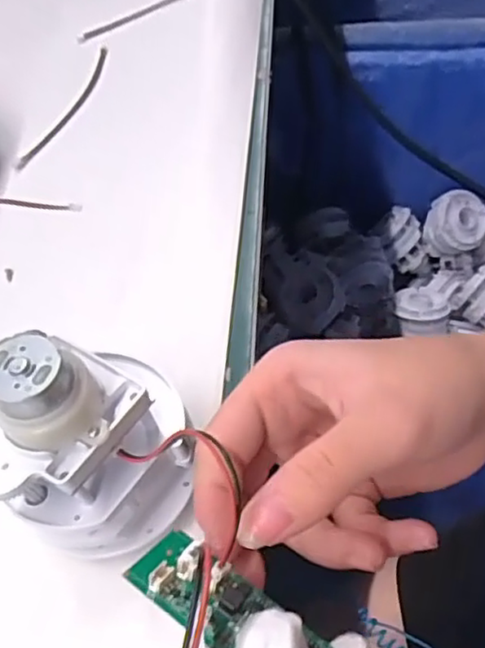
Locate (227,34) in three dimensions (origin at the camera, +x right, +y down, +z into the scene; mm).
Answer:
(-7, -186, 463)

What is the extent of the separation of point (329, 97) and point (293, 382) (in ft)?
1.968

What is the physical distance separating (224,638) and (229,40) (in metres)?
0.405

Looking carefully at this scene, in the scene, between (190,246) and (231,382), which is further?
(190,246)

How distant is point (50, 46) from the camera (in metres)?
0.478

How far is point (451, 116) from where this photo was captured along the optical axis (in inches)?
29.03

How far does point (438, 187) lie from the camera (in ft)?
2.627

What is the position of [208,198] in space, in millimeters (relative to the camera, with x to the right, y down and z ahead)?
(-21, -79, 446)

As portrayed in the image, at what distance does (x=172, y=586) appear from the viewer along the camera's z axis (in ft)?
0.548

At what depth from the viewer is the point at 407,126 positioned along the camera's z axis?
0.754 metres

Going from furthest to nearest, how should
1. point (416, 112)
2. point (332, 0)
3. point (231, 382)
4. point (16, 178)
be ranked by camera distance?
1. point (332, 0)
2. point (416, 112)
3. point (16, 178)
4. point (231, 382)

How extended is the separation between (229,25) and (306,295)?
0.991 ft

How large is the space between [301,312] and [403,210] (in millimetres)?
216

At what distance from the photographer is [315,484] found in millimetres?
163

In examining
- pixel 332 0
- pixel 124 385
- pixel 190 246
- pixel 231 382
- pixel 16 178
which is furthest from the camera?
pixel 332 0

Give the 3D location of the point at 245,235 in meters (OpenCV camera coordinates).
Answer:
(0.003, -0.042, 0.330)

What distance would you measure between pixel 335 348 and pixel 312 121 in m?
0.601

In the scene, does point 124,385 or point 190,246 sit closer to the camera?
point 124,385

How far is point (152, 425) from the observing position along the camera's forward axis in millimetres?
230

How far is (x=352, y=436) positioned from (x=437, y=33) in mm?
665

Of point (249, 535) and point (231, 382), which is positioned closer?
point (249, 535)

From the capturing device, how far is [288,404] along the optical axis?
20.0cm

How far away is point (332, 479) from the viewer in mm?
163
